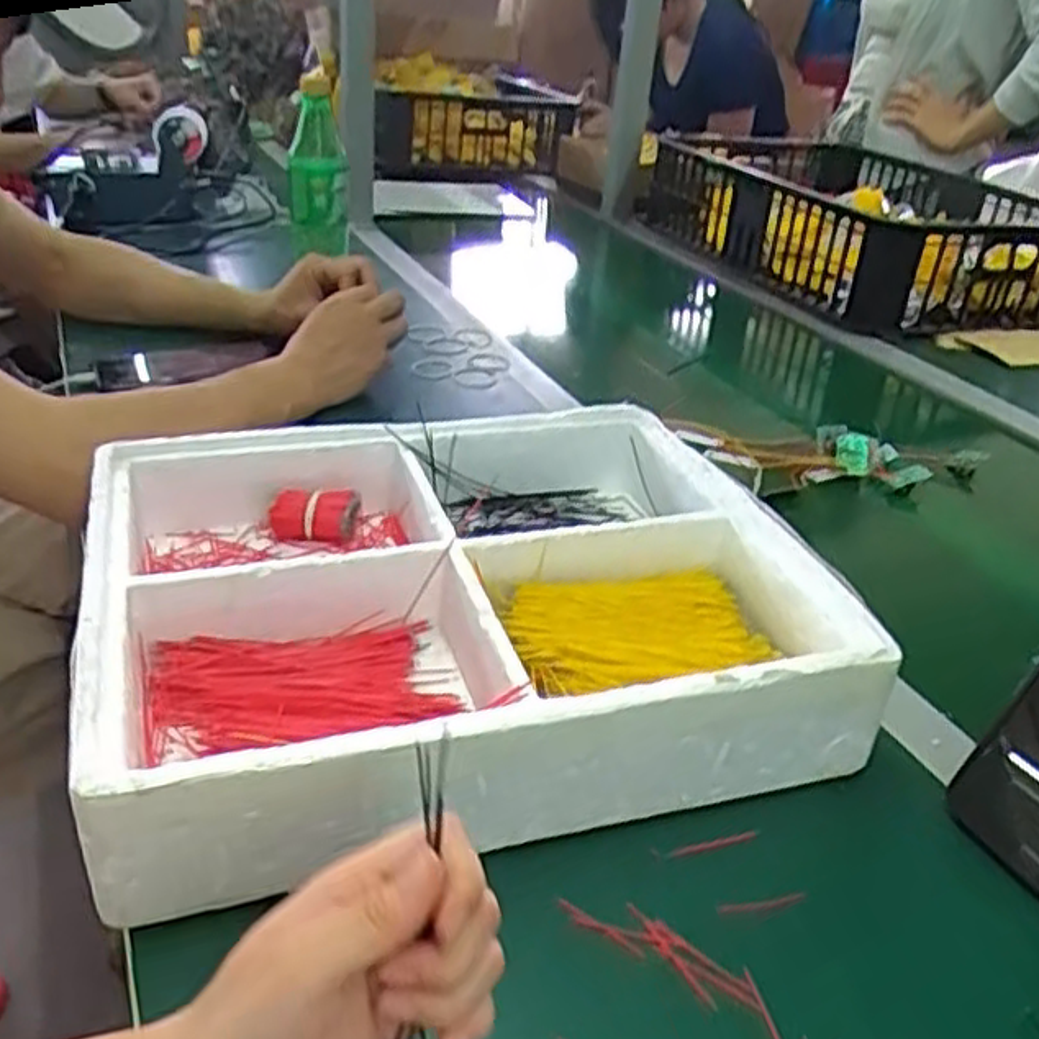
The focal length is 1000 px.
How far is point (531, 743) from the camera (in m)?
0.53
